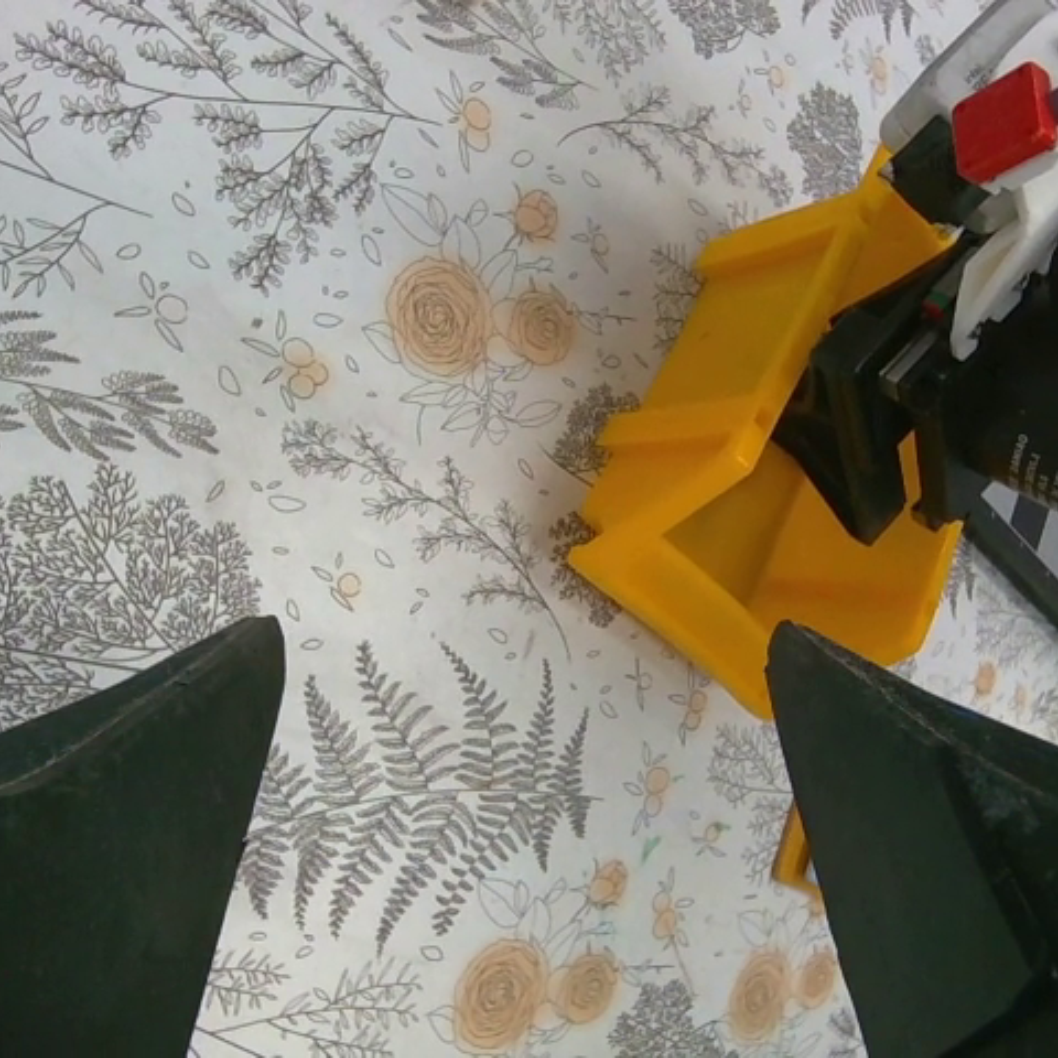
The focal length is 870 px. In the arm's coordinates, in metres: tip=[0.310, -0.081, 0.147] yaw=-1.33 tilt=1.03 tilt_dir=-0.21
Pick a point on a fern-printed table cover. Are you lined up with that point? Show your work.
Fern-printed table cover: pixel (254, 307)
Going straight down, the gripper lands at: (265, 599)
Error right in the picture ~ -0.005 m
Error up in the picture ~ 0.086 m
Picture right, in the arm's axes = (cos(yaw), sin(yaw)) = (cos(-1.33), sin(-1.33)) = (0.238, -0.971)
Picture up, in the arm's axes = (-sin(yaw), cos(yaw)) = (0.971, 0.238)
Move = error right * picture right + error up * picture up = -0.005 * (0.238, -0.971) + 0.086 * (0.971, 0.238) = (0.082, 0.025) m
New position = tip + move = (0.310, -0.081) + (0.082, 0.025) = (0.392, -0.056) m
Distance to move = sqrt(0.082**2 + 0.025**2) = 0.086 m
Lined up (within 0.02 m)? 0.086 >= 0.02, so no
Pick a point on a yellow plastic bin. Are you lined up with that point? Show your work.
Yellow plastic bin: pixel (715, 545)
Going straight down, the gripper lands at: (265, 599)
Error right in the picture ~ 0.184 m
Error up in the picture ~ 0.017 m
Picture right, in the arm's axes = (cos(yaw), sin(yaw)) = (cos(-1.33), sin(-1.33)) = (0.238, -0.971)
Picture up, in the arm's axes = (-sin(yaw), cos(yaw)) = (0.971, 0.238)
Move = error right * picture right + error up * picture up = 0.184 * (0.238, -0.971) + 0.017 * (0.971, 0.238) = (0.060, -0.175) m
New position = tip + move = (0.310, -0.081) + (0.060, -0.175) = (0.370, -0.256) m
Distance to move = sqrt(0.060**2 + (-0.175)**2) = 0.185 m
Lined up (within 0.02 m)? 0.185 >= 0.02, so no
